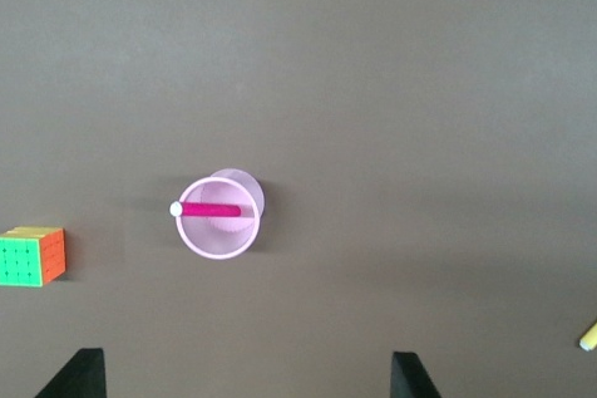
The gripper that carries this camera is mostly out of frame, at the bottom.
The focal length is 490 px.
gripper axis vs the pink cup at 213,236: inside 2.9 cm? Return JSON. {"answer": false}
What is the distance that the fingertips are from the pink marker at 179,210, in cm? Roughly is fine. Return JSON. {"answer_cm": 36}
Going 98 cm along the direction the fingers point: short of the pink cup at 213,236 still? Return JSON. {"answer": false}
